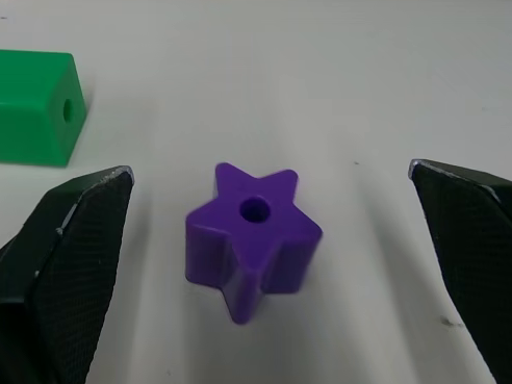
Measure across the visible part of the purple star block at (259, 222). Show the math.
True span ≈ 3.8 cm
Edges: (221, 290), (290, 170)
Span in the image = √((290 - 221)² + (290 - 170)²) = 138 px
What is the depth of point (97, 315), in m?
0.079
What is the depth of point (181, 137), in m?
0.163
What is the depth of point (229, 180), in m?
0.112
